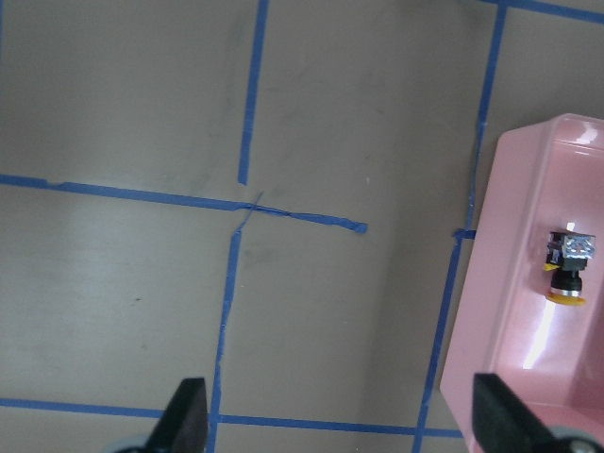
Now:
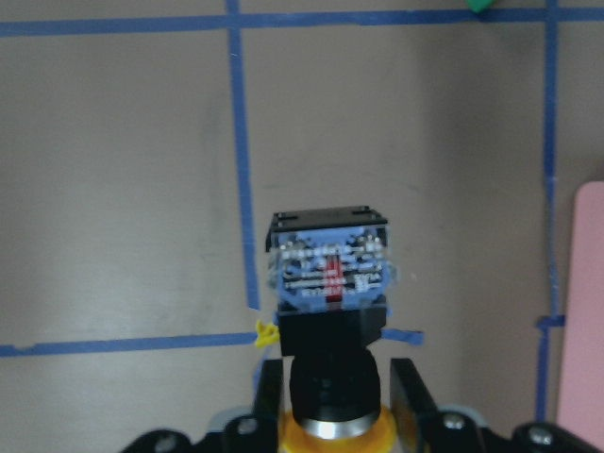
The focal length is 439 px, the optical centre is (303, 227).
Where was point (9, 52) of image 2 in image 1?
out of view
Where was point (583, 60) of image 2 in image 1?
[520, 38]
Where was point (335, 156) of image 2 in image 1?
[324, 74]
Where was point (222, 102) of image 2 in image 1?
[245, 15]
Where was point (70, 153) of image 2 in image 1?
[120, 32]
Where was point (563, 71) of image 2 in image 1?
[504, 43]
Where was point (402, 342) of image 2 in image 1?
[350, 229]
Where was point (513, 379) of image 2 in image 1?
[430, 276]
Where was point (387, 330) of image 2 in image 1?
[340, 219]
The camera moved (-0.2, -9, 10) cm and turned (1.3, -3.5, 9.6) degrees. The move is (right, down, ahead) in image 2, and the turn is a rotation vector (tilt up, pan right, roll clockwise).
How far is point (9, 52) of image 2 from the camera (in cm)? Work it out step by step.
In image 1: out of view, so can't triangulate
Depth by eye ≈ 30.7 cm
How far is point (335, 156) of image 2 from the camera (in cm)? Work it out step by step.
In image 1: (324, 74)
Lens distortion: small
With the camera's turn undone = (324, 74) rotated by (-1.3, 3.5, -9.6) degrees = (326, 81)
Disparity in y = 81 − 156 = -75 px
Pixels from centre = 81 − 227 = -146 px
Depth = (focal length × move down − pixels from centre × move ahead) / disparity = (439 × (-9) − (-146) × 10) / (-75) = (-3951 − (-1460)) / (-75) = -2491 / (-75) = 33.2 cm
